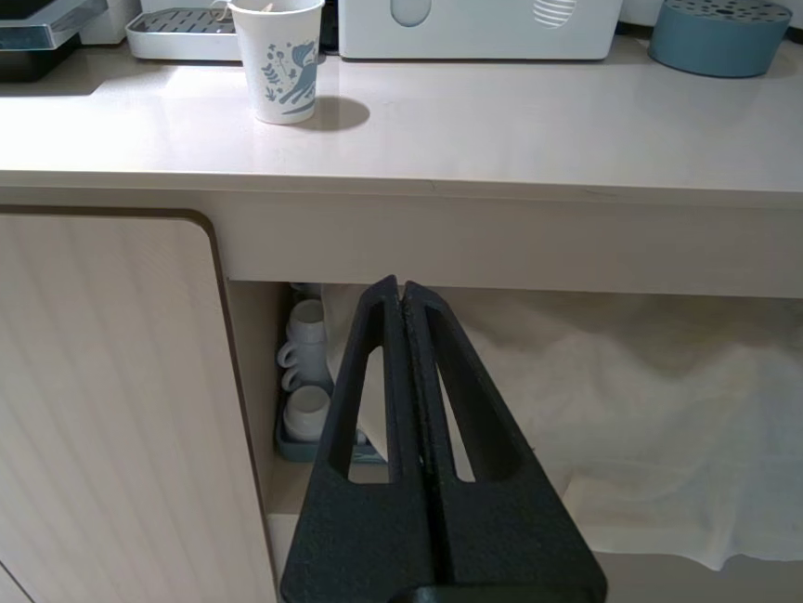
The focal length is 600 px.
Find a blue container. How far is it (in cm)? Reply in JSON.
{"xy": [721, 29], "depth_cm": 57.1}
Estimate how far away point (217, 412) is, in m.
0.61
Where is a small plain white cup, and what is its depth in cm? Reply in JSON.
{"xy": [304, 414], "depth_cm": 80.4}
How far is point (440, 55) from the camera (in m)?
0.61
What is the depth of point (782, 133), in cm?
50.4
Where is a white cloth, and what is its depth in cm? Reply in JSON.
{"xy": [701, 410], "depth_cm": 72.0}
